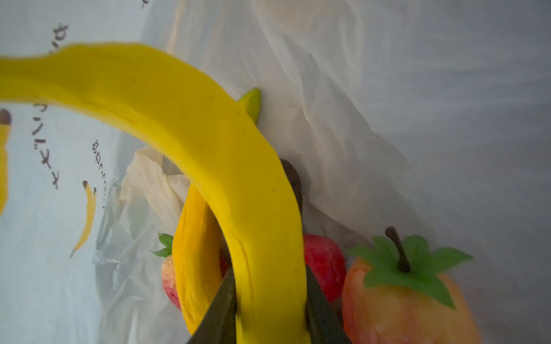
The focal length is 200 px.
point (303, 298) distance to camera = 8 cm
Distance (point (334, 216), point (253, 257)) = 9 cm
distance from point (487, 178) to point (42, 242) = 48 cm
depth to point (334, 216) = 15 cm
